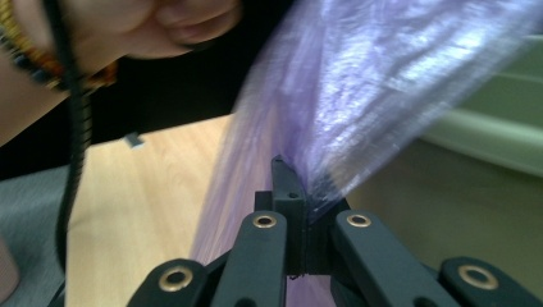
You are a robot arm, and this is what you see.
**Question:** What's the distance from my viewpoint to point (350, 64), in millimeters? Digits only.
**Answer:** 114

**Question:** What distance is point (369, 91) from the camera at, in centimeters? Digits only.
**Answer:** 10.3

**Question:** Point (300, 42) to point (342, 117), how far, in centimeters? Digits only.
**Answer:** 5.6

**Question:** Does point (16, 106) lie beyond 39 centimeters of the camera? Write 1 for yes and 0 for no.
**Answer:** 0

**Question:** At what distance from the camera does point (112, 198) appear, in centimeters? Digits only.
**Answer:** 33.9

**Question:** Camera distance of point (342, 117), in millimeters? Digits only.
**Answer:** 99

